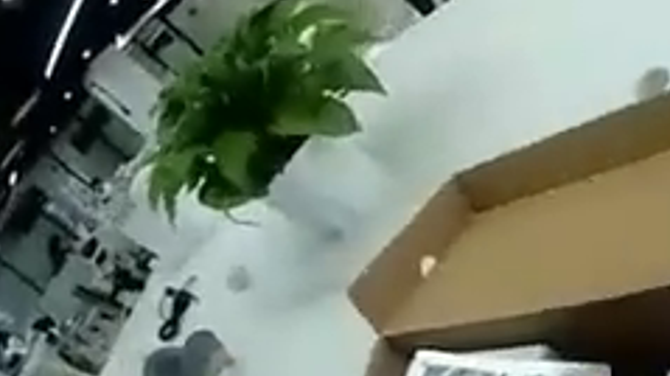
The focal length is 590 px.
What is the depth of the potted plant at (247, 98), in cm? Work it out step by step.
Actual size ≈ 17.0 cm
Endpoints: (211, 48), (290, 158)
Size in the image = √((290 - 211)² + (158 - 48)²) = 135 px
Distance from the camera = focal length · actual size / size in the image = 590 · 17.0 / 135 = 74.3 cm
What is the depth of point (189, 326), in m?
1.045
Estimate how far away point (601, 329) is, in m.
0.286
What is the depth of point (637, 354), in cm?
28.8
